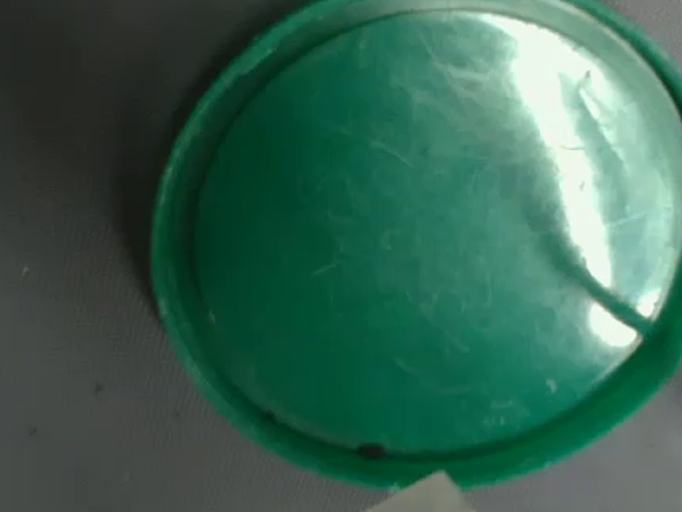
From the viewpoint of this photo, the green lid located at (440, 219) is 0.153 meters away.
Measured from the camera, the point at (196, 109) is 0.144 meters away.
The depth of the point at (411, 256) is 0.155 meters.
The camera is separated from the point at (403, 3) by 0.138 meters.
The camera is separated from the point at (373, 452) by 0.171 meters.
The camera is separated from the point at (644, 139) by 0.149 meters.
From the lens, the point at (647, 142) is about 0.149 meters away.
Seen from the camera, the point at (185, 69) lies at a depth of 0.144 meters.
